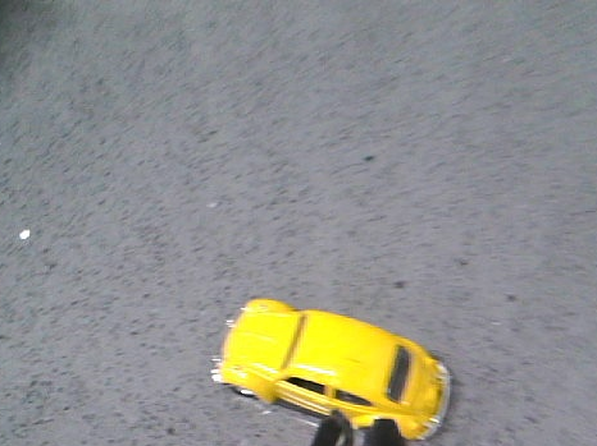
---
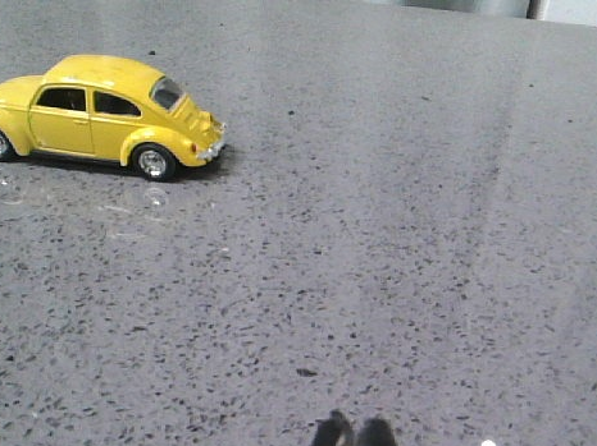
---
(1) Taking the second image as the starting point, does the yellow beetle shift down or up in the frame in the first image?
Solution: Down.
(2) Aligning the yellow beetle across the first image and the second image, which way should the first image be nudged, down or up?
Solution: Up.
